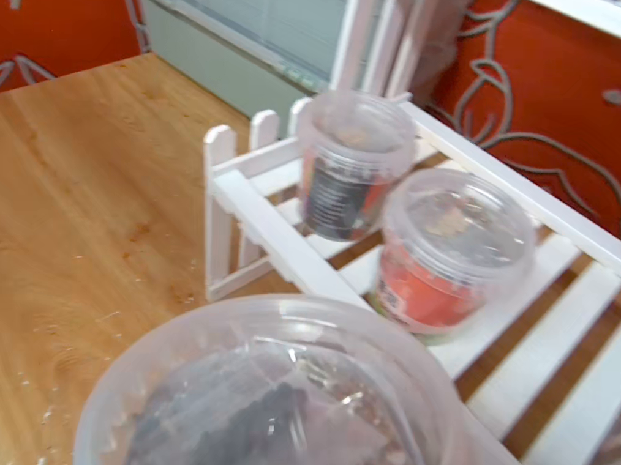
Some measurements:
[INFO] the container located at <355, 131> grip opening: 0.06 metres
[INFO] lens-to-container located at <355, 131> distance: 0.24 metres
